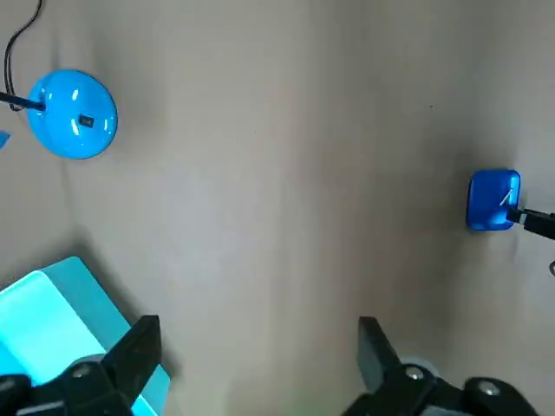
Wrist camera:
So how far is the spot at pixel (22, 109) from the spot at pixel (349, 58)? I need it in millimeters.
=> The direct distance between the spot at pixel (22, 109) and the spot at pixel (349, 58) works out to 544 millimeters.
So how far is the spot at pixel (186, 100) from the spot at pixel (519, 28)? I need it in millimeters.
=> The direct distance between the spot at pixel (186, 100) and the spot at pixel (519, 28) works out to 558 millimeters.
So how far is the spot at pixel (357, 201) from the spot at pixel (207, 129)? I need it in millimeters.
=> The direct distance between the spot at pixel (357, 201) and the spot at pixel (207, 129) works out to 286 millimeters.
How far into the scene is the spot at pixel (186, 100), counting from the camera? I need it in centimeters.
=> The spot at pixel (186, 100) has a depth from the camera of 55 centimeters.
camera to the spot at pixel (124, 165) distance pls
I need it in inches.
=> The z-distance from the camera to the spot at pixel (124, 165) is 22 inches.
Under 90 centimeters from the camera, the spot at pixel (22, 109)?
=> yep
